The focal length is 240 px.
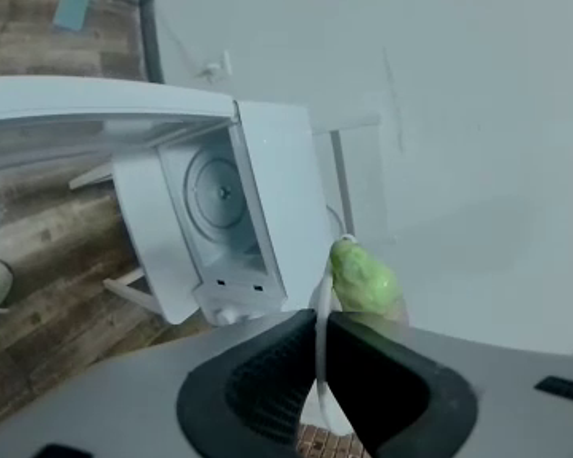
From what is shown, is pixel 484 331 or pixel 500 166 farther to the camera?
pixel 484 331

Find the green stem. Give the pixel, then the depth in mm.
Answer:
(365,277), 109 mm

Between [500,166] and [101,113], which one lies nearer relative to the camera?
[101,113]

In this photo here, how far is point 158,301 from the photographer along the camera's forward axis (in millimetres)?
475

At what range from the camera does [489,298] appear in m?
0.59

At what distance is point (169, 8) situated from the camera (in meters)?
0.64

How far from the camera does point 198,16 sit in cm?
60.7

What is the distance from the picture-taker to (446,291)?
64.3 cm

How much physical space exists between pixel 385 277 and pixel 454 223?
0.60m

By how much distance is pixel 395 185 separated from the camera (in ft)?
1.91

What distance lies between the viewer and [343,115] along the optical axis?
56.0 cm

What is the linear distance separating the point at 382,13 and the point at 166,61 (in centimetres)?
76.4

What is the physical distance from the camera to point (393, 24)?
1.350ft

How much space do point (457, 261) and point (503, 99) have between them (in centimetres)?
45.4

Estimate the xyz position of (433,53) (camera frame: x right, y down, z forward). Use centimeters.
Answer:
(33.8, -40.5, 40.4)

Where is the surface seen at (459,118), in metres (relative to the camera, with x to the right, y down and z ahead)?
(0.408, -0.256, 0.444)

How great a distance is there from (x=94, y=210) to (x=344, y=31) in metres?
0.92

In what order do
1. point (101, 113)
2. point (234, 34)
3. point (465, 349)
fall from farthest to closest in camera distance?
point (234, 34)
point (101, 113)
point (465, 349)
